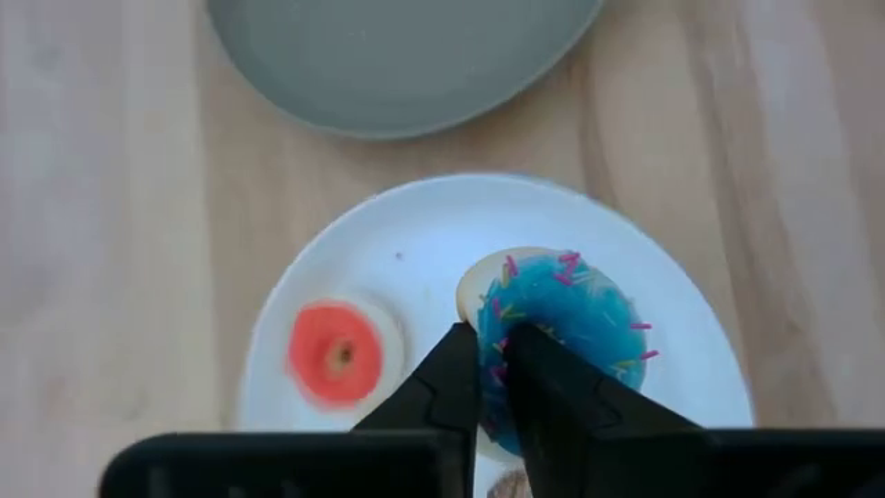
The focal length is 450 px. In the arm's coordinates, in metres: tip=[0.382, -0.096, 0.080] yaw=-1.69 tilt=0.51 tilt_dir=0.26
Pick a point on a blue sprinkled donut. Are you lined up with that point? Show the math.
Blue sprinkled donut: pixel (567, 325)
Where the gripper would land: (511, 322)
Offset right in the image ≈ 0.018 m
Offset up in the image ≈ 0.002 m
Image right, in the arm's axes = (cos(yaw), sin(yaw)) = (cos(-1.69), sin(-1.69)) = (-0.119, -0.993)
Image up, in the arm's axes = (-sin(yaw), cos(yaw)) = (0.993, -0.119)
Move = offset right * image right + offset up * image up = 0.018 * (-0.119, -0.993) + 0.002 * (0.993, -0.119) = (0.000, -0.018) m
Target = tip + move = (0.382, -0.096) + (0.000, -0.018) = (0.382, -0.114) m
Length of the move = sqrt(0.000^2 + (-0.018)^2) = 0.018 m
Lined up (within 0.02 m)? 0.018 < 0.02, so yes
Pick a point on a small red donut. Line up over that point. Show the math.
Small red donut: pixel (335, 352)
Where the gripper would land: (511, 322)
Offset right in the image ≈ -0.072 m
Offset up in the image ≈ -0.012 m
Image right, in the arm's axes = (cos(yaw), sin(yaw)) = (cos(-1.69), sin(-1.69)) = (-0.119, -0.993)
Image up, in the arm's axes = (-sin(yaw), cos(yaw)) = (0.993, -0.119)
Move = offset right * image right + offset up * image up = -0.072 * (-0.119, -0.993) + (-0.012) * (0.993, -0.119) = (-0.003, 0.073) m
Target = tip + move = (0.382, -0.096) + (-0.003, 0.073) = (0.379, -0.023) m
Length of the move = sqrt((-0.003)^2 + 0.073^2) = 0.073 m
Lined up before the move (within 0.02 m)? 0.073 >= 0.02, so no
